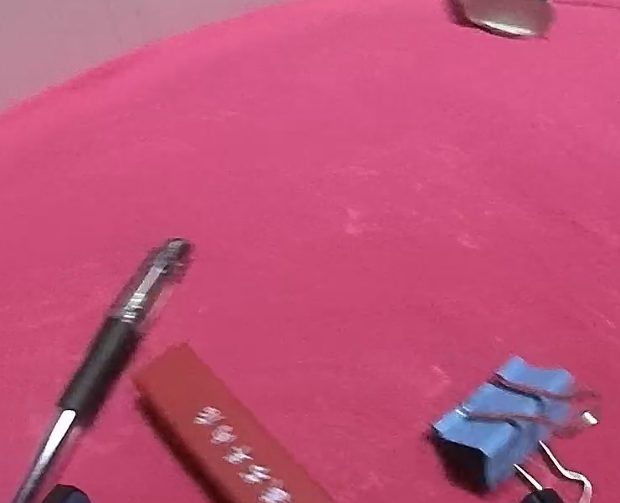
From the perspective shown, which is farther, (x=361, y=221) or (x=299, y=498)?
(x=361, y=221)

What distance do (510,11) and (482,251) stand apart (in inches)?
7.98

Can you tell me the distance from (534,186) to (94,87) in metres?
0.222

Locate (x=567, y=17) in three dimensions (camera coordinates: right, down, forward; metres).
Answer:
(0.182, -0.178, 0.313)

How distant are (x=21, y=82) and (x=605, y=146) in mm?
302

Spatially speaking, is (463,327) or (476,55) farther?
(476,55)

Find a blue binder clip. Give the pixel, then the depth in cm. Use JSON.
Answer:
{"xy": [505, 424], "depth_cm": 10.5}

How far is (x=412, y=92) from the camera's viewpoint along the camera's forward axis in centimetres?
22.6

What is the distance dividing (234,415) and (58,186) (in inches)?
5.45

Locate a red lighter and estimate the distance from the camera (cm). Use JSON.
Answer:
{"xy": [266, 486], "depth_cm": 9.6}

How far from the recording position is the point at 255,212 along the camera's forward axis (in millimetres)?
173

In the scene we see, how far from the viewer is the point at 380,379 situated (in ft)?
0.418

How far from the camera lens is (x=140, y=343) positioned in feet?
0.455

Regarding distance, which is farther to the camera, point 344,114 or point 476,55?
point 476,55

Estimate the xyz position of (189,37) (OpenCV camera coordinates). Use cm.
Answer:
(-7.1, -13.3, 29.0)

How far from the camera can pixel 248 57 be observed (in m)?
0.260

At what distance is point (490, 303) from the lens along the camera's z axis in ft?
0.468

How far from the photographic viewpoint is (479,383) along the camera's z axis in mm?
125

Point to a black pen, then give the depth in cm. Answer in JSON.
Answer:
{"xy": [107, 369], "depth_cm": 12.5}

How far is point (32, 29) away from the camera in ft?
0.791
